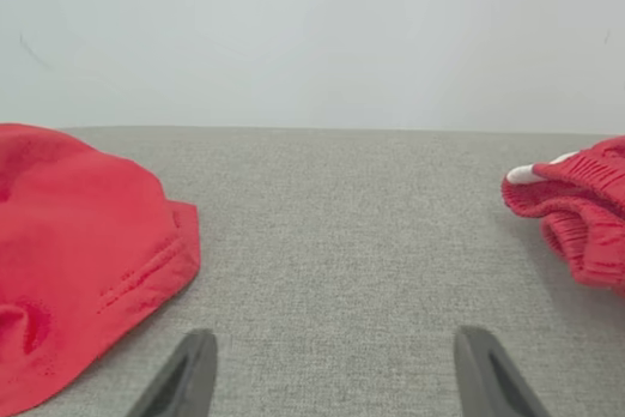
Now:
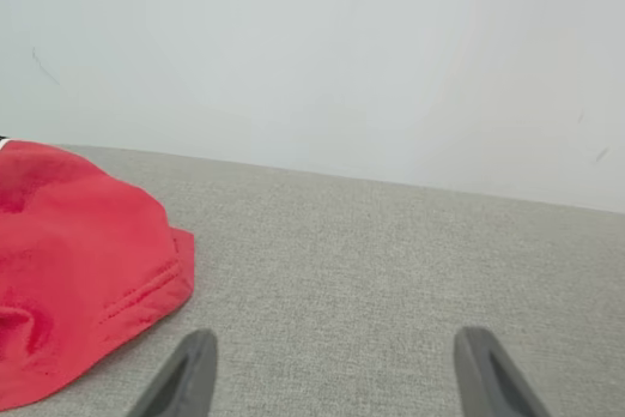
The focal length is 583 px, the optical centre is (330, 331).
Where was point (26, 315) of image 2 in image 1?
[20, 312]
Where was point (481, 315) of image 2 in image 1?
[521, 263]
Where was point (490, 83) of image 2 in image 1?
[505, 10]
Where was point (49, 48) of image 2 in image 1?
[34, 30]
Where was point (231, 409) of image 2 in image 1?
[250, 394]
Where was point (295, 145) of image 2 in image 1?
[300, 103]
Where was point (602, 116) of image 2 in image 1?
out of view
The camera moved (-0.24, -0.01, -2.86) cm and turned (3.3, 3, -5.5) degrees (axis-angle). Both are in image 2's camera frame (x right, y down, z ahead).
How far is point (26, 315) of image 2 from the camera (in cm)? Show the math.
Same point in image 1: (20, 312)
Lens distortion: small
With the camera's turn undone = (20, 312) rotated by (-3.3, -3, 5.5) degrees = (-18, 314)
Disparity in x = -18 - 26 = -44 px
Pixels from centre = -18 - 330 = -348 px
Depth = (focal length * move right - pixels from centre * move ahead) / disparity = (583 * (-0.24) - (-348) * (-2.86)) / (-44) = (-139.92 - 995.28) / (-44) = -1135.2 / (-44) = 25.8 cm
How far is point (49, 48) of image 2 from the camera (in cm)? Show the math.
Same point in image 1: (34, 30)
Lens distortion: too large to triangulate
Estimated depth ~ 59.9 cm
